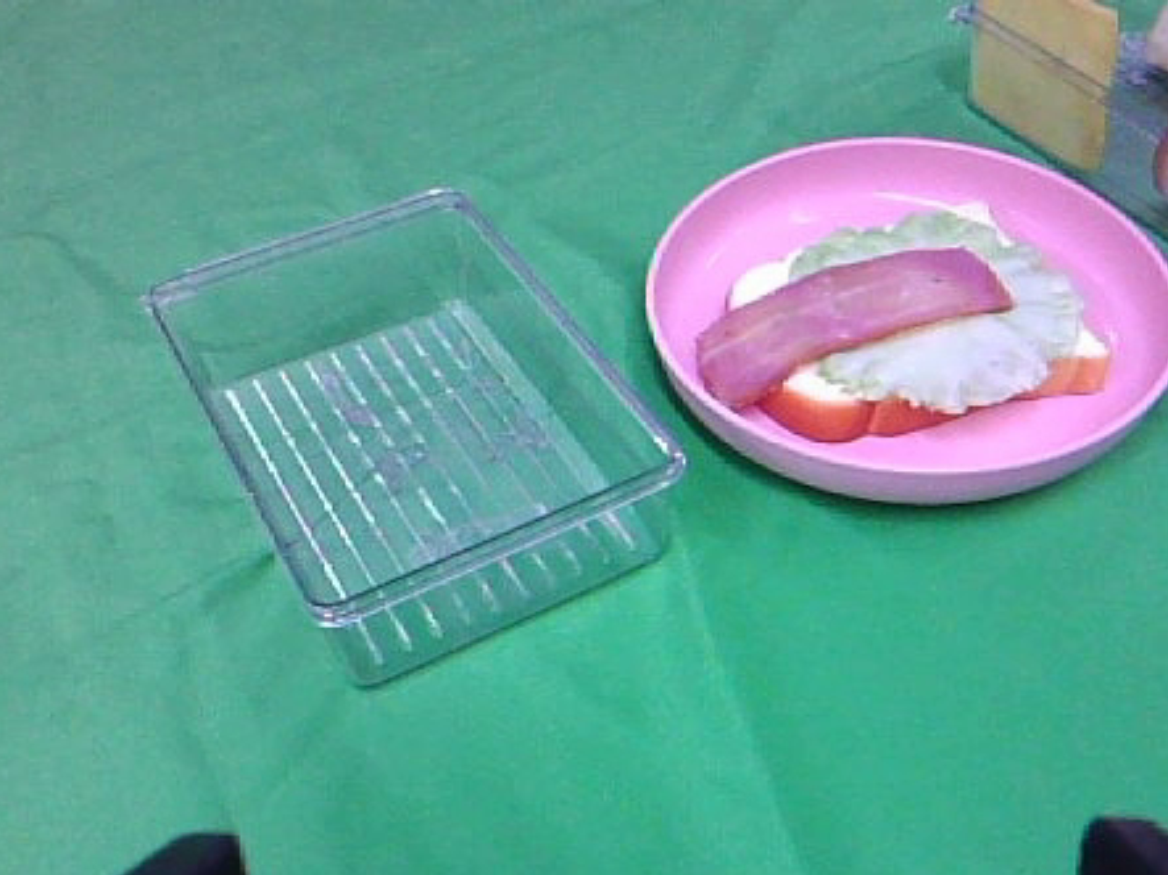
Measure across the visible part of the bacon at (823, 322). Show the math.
True size ≈ 12.2 cm
Opposite edges: (700, 368), (985, 263)
Size in the image = sqrt((985 - 700)^2 + (368 - 263)^2) = 304 px
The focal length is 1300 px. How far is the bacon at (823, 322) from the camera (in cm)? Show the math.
Distance = focal length * true size / size in the image = 1300 * 12.2 / 304 = 52.2 cm
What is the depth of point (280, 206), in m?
0.62
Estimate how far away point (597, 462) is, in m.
0.50
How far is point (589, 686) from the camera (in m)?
0.43
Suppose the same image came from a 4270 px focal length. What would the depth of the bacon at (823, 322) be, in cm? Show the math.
Distance = focal length * true size / size in the image = 4270 * 12.2 / 304 = 171.4 cm
